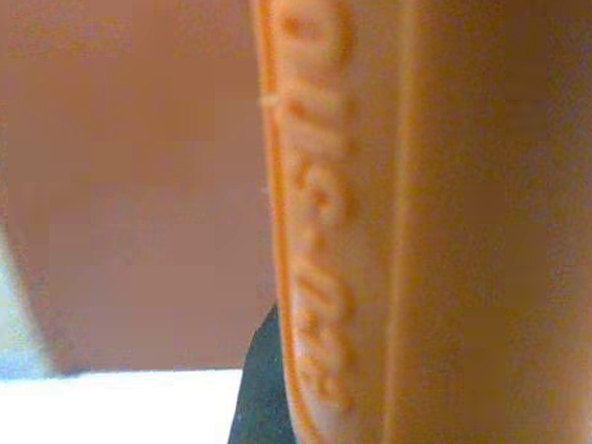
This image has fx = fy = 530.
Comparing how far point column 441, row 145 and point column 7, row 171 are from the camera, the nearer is point column 441, row 145.
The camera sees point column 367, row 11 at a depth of 4.7 cm.
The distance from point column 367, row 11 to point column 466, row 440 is 5.0 cm.
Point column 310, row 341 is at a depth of 6.8 cm.
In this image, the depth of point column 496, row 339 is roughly 5.5 cm.
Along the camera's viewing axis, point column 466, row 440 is 6.1 cm out.
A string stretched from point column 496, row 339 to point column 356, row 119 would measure 2.8 cm.
